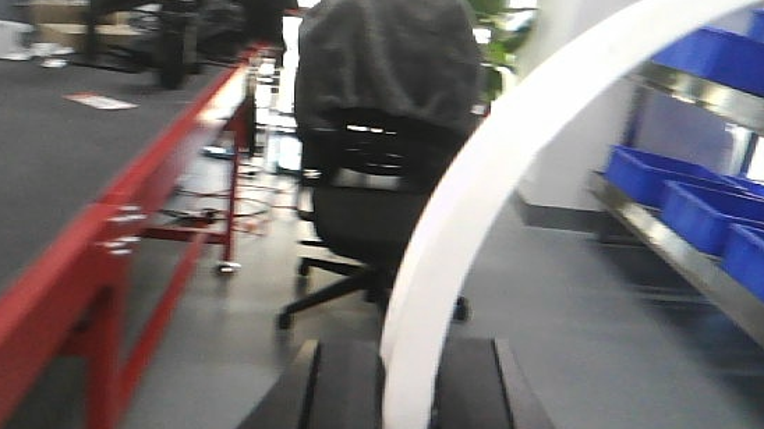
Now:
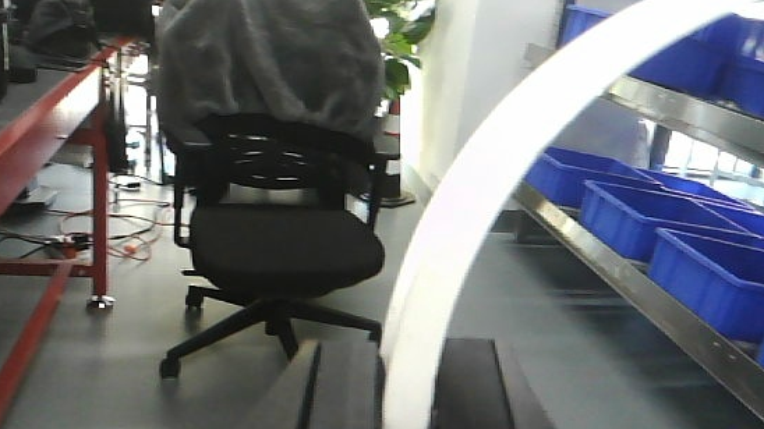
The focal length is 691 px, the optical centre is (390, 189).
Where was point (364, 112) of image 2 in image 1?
[463, 109]
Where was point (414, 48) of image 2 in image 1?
[510, 56]
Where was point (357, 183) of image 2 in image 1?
hidden
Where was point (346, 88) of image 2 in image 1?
[449, 88]
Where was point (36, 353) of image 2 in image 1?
[179, 299]
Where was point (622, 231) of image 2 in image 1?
[699, 228]
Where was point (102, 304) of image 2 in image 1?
[227, 269]
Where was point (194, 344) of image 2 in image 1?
[303, 304]
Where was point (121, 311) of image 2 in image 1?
[243, 275]
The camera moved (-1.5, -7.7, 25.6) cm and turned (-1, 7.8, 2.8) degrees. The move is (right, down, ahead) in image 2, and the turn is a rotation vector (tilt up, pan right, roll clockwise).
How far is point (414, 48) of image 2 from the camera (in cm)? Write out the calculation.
Same point in image 1: (510, 56)
Lens distortion: small
Corrected for the turn = (510, 56) rotated by (1, -7.8, -2.8) degrees = (408, 42)
Disparity in x = 408 - 414 = -6 px, too small to triangulate
Estimated depth: about 326.2 cm
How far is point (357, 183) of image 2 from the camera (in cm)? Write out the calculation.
Same point in image 1: hidden, so can't triangulate
Estimated depth: about 205.5 cm
